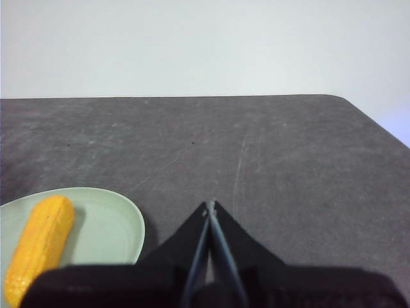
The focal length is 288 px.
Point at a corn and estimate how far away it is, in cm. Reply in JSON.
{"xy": [40, 246], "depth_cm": 26.1}
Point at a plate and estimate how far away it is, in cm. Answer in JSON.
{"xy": [118, 224], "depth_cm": 33.0}
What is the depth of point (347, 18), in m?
0.680
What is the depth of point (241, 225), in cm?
33.8
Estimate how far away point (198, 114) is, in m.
0.660
